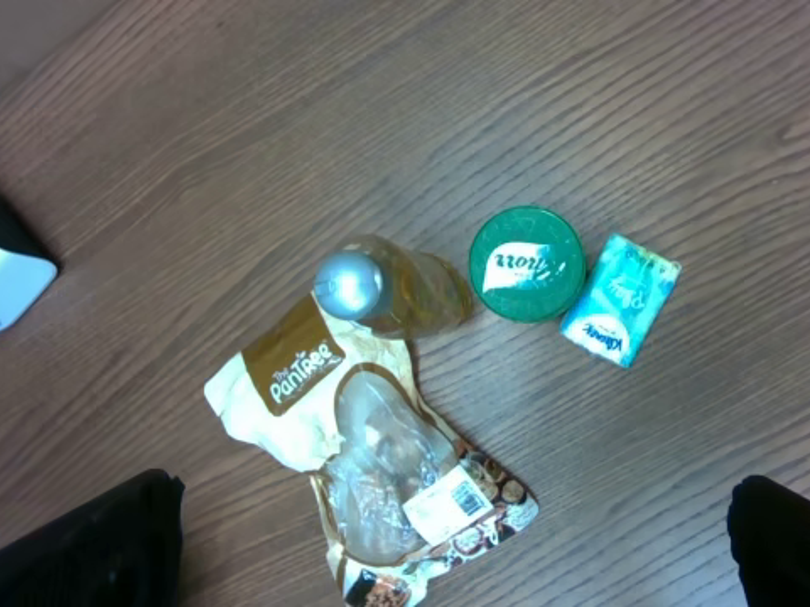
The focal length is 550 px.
<question>Tell me how far the end effector's fingertips are from the green-lidded jar.</question>
<answer>8.4 in</answer>
<question>Do I correct left or right to get aligned with the teal wipes packet?</question>
<answer>right</answer>
<question>How far in the gripper's pointing direction does the teal wipes packet lie beyond the fingertips?</question>
<answer>9.6 in</answer>
